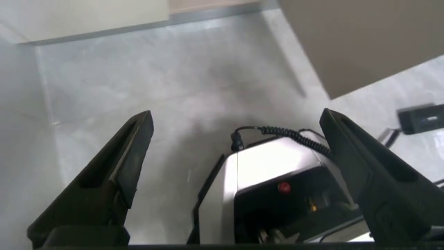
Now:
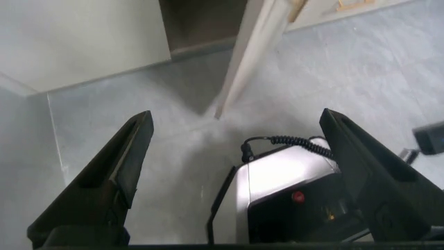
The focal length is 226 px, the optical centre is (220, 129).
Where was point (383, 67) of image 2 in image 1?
hidden
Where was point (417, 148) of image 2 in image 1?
[399, 128]
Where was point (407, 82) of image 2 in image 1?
hidden
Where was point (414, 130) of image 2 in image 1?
[398, 111]
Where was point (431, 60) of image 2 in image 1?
hidden
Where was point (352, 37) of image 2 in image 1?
hidden
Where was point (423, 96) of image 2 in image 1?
[409, 79]
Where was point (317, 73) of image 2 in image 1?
hidden
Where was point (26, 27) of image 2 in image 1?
out of view
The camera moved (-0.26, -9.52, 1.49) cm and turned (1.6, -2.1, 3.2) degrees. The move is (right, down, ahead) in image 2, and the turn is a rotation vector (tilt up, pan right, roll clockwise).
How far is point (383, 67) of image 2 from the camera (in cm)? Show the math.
In image 1: hidden, so can't triangulate
Depth by eye ≈ 91.0 cm
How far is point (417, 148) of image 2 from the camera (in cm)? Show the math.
In image 1: (399, 128)
Lens distortion: too large to triangulate
Depth by eye ≈ 86.2 cm
